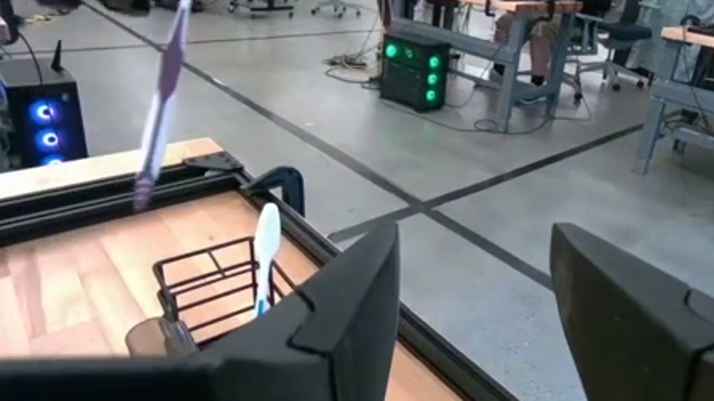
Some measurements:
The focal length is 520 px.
- tool tip to the white toothbrush at (267, 230) along axis: 7 inches
- the white toothbrush at (267, 230) left-right relation to gripper: Left
